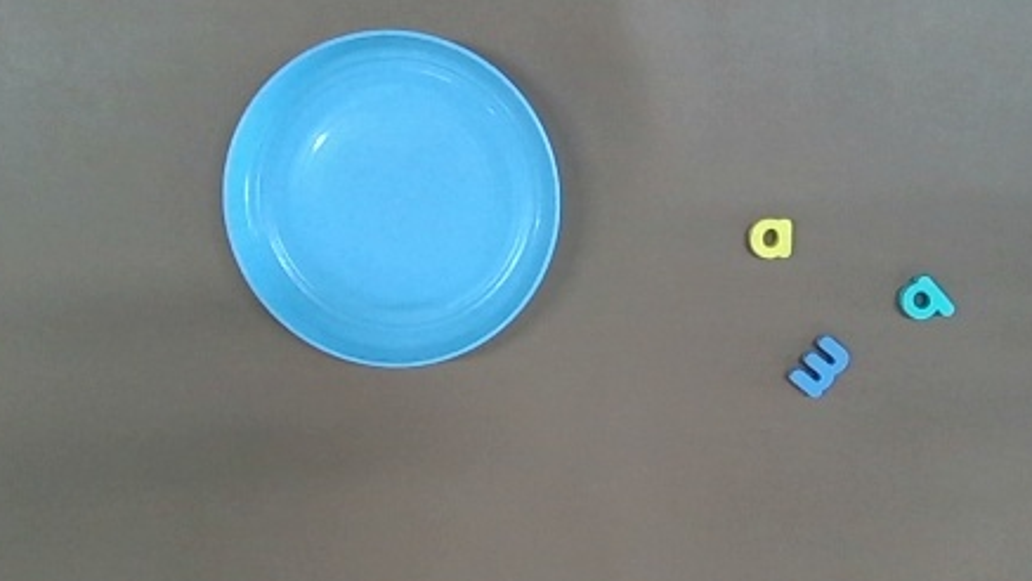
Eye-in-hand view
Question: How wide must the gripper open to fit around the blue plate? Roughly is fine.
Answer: roughly 196 millimeters

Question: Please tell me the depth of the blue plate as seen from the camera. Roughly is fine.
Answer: roughly 553 millimeters

